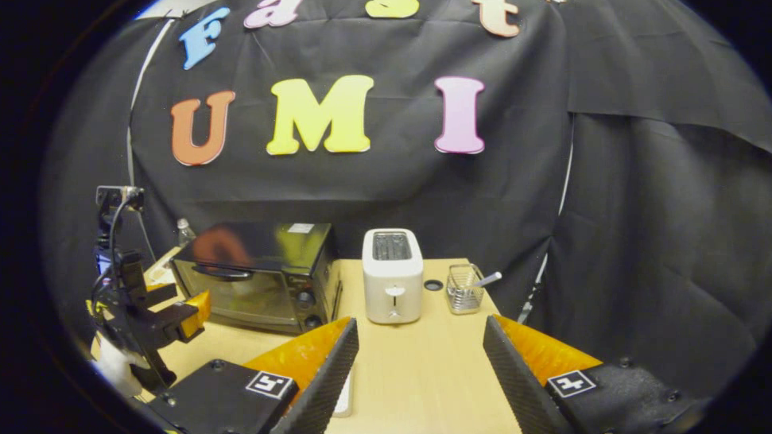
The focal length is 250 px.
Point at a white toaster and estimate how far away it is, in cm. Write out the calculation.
Location: (393, 259)
Endpoints: (364, 276), (422, 276)
Size in the image = 422 - 364 = 58 px
Actual size ≈ 12.0 cm
Distance from the camera = focal length · actual size / size in the image = 250 · 12.0 / 58 = 51.7 cm
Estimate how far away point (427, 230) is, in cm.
88.3
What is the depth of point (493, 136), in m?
0.790
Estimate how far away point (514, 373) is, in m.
0.084
